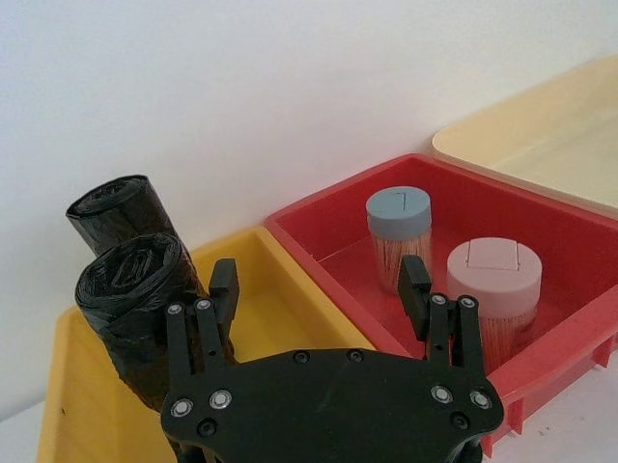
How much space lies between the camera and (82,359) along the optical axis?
11.24 inches

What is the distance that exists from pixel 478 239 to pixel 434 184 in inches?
6.29

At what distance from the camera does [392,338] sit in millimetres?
210

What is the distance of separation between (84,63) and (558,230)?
0.355 m

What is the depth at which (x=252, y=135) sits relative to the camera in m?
0.329

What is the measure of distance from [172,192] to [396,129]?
9.29 inches

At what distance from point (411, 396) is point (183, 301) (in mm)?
93

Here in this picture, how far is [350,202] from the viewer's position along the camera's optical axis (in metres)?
0.386

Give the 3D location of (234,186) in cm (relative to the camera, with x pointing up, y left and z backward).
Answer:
(4.1, 6.5, -33.7)

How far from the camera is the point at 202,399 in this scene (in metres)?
0.106

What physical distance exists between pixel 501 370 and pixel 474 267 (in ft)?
0.199

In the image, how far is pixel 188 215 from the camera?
0.326 meters

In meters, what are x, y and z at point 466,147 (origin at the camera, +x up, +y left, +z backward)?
(0.102, -0.188, -0.449)

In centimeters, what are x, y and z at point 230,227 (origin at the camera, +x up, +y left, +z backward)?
(0.5, 7.1, -34.8)

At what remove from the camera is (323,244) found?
1.279 ft

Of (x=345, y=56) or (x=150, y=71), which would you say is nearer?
(x=150, y=71)

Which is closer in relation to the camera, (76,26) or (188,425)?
(188,425)

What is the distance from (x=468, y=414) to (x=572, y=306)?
23.5cm

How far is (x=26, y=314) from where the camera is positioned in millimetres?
296

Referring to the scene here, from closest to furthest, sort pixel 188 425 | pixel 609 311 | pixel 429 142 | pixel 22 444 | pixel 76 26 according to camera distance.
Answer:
pixel 188 425
pixel 609 311
pixel 76 26
pixel 22 444
pixel 429 142

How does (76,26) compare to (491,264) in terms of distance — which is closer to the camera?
(491,264)

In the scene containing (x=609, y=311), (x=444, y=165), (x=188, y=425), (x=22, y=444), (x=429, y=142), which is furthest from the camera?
(x=429, y=142)

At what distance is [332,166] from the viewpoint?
1.236ft
